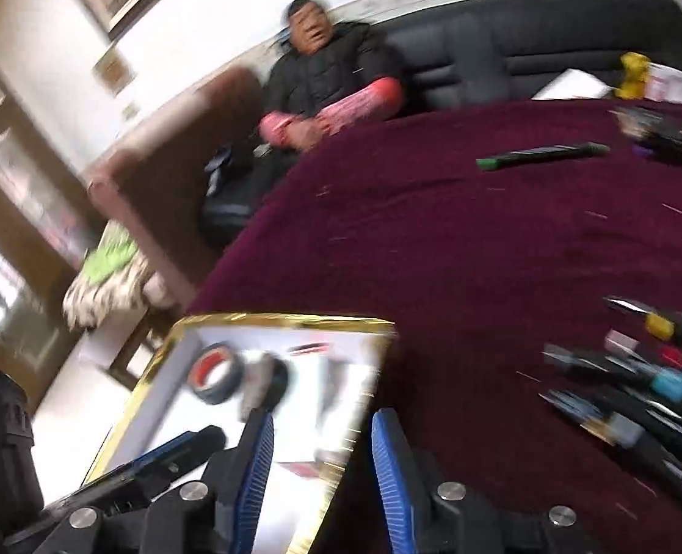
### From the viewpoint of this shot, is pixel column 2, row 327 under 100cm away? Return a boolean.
False

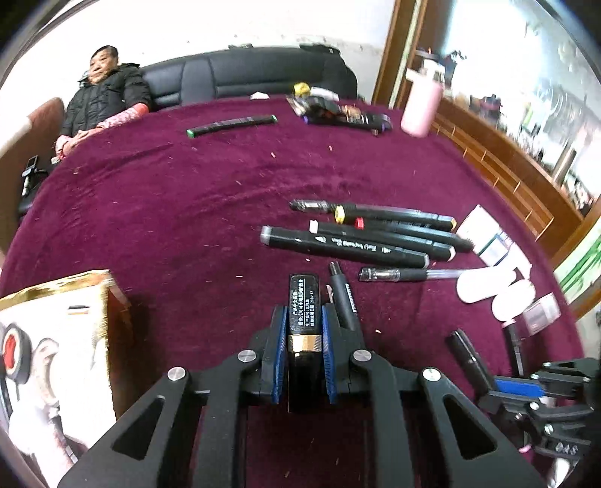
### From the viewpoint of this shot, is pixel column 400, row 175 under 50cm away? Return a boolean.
True

